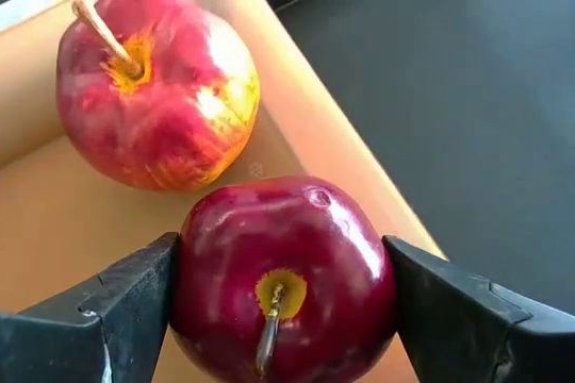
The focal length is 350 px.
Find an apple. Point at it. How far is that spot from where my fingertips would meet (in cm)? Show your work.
Where the fingertips would meet: at (278, 255), depth ≈ 11.0 cm
Apple: at (282, 313), depth ≈ 8.8 cm
Ahead = object depth - fingertip depth = 8.8 - 11.0 = -2.2 cm
Right of the fingertips ≈ -0.1 cm
Down from the fingertips ≈ 1.1 cm
Straight-line distance = √(ahead² + right² + down²) = √((-2.2)² + (-0.1)² + 1.1²) = 2.5 cm
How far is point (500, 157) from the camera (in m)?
0.181
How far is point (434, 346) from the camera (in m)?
0.077
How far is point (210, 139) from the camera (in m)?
0.117
